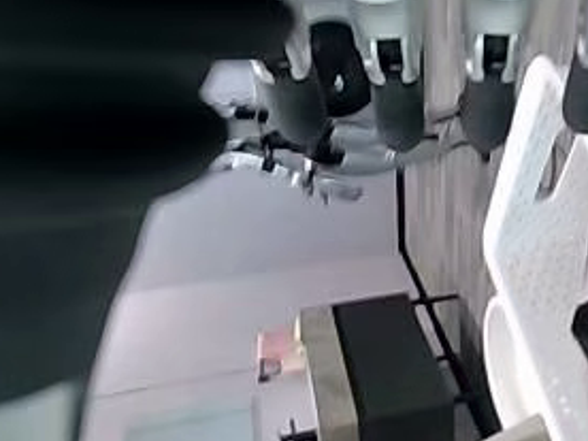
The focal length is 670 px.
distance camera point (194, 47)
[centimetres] 6
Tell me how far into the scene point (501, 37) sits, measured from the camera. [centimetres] 15
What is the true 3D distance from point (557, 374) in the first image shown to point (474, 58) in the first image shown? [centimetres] 37
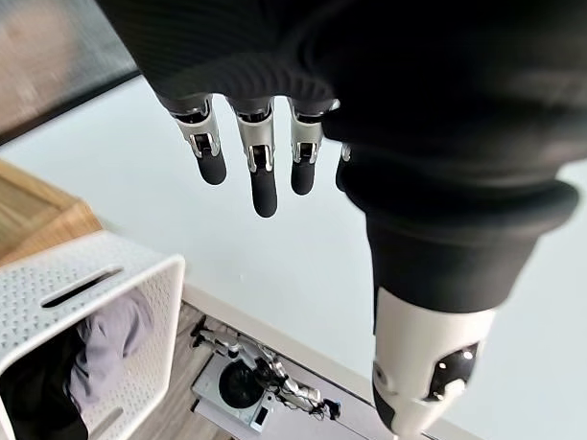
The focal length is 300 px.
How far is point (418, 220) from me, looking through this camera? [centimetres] 6
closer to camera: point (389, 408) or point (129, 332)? point (389, 408)
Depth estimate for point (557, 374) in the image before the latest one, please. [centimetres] 46
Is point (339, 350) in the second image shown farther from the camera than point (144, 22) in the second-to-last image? yes
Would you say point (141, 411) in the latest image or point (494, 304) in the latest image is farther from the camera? point (141, 411) in the latest image
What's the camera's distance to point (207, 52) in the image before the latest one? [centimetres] 6
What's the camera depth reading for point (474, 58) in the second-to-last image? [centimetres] 16
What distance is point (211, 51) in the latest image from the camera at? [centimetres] 7
